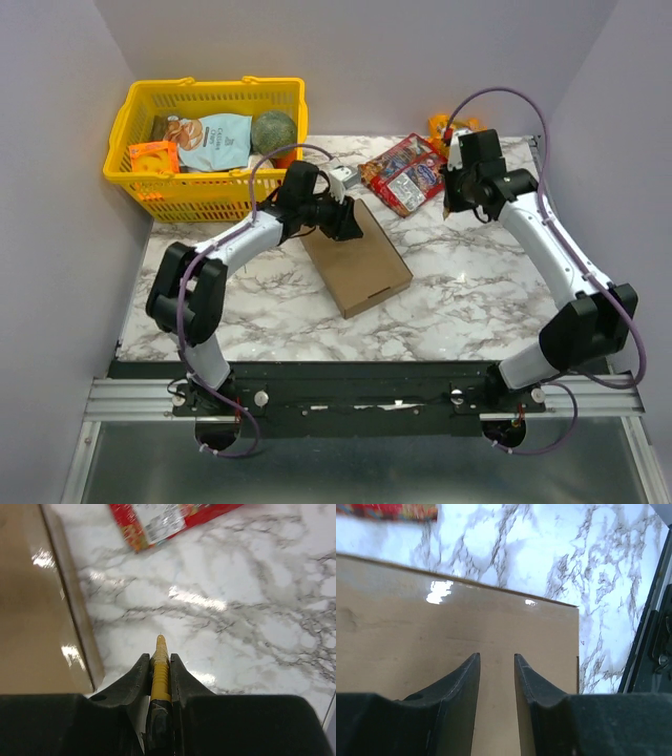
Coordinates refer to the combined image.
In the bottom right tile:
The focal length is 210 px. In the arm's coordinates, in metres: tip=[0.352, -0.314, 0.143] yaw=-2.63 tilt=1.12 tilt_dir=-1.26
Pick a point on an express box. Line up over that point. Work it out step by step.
Express box: pixel (441, 635)
Where the gripper would land: (464, 665)
Error right in the image ≈ -0.035 m
Error up in the image ≈ 0.024 m
Image right, in the arm's axes = (cos(yaw), sin(yaw)) = (cos(-2.63), sin(-2.63)) = (-0.872, -0.490)
Image up, in the arm's axes = (-sin(yaw), cos(yaw)) = (0.490, -0.872)
Move = error right · image right + error up · image up = -0.035 · (-0.872, -0.490) + 0.024 · (0.490, -0.872) = (0.042, -0.004) m
New position = tip + move = (0.352, -0.314) + (0.042, -0.004) = (0.394, -0.318) m
Distance to move = √(0.042² + (-0.004)²) = 0.042 m
Lined up already (within 0.02 m)? 0.042 ≥ 0.02, so no
